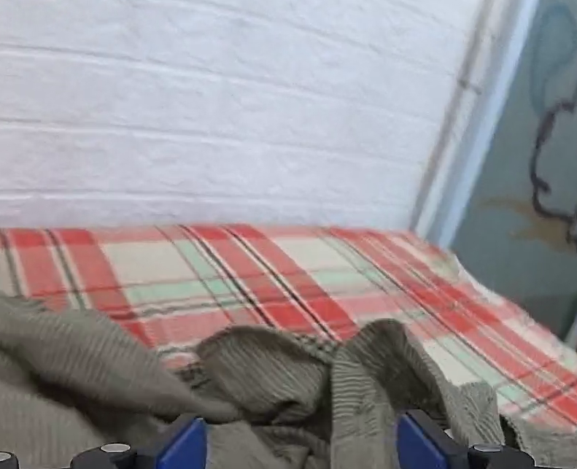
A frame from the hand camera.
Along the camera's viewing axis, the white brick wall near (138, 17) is 20.5 inches out.
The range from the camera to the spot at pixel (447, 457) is 3.9 inches.
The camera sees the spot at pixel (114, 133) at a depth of 22.2 inches.
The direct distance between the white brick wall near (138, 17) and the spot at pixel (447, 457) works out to 21.1 inches.
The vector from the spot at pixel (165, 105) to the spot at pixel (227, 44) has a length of 3.8 inches.
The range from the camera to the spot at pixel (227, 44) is 23.2 inches.
